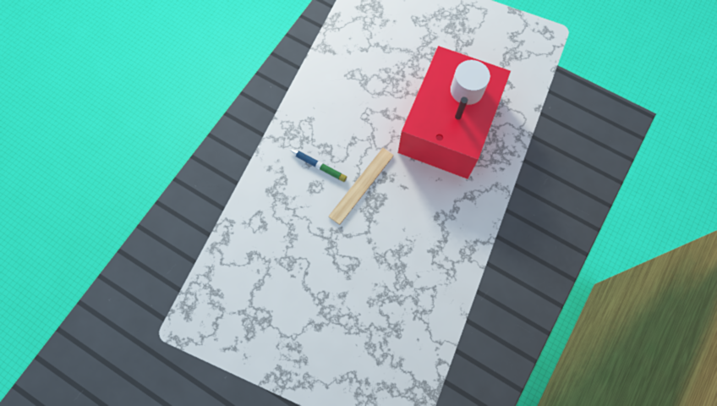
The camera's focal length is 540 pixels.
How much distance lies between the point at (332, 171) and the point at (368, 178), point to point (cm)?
About 4.7 centimeters.
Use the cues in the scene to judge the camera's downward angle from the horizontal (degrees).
About 71°.
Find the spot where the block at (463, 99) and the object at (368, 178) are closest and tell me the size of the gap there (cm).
About 0.7 centimeters.
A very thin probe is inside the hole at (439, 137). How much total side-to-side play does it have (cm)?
About 0.9 centimeters.
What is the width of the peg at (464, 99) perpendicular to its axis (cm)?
About 0.8 centimeters.
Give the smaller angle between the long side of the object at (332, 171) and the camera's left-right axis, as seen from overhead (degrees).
About 30°.
